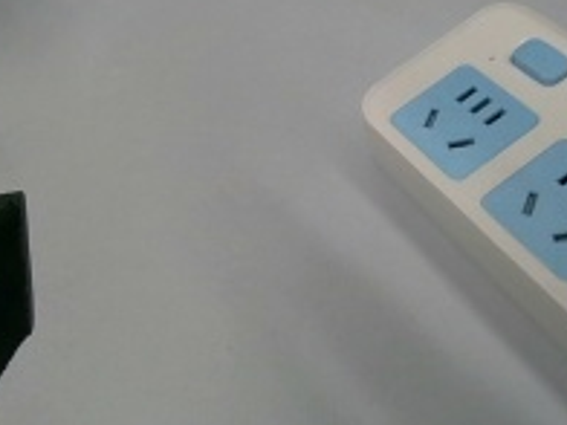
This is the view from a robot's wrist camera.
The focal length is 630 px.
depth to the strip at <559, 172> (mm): 186
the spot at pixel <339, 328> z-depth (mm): 211
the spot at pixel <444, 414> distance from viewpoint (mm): 191
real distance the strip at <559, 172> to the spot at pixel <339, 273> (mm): 76
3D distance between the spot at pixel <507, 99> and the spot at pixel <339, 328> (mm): 91
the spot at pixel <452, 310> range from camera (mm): 204
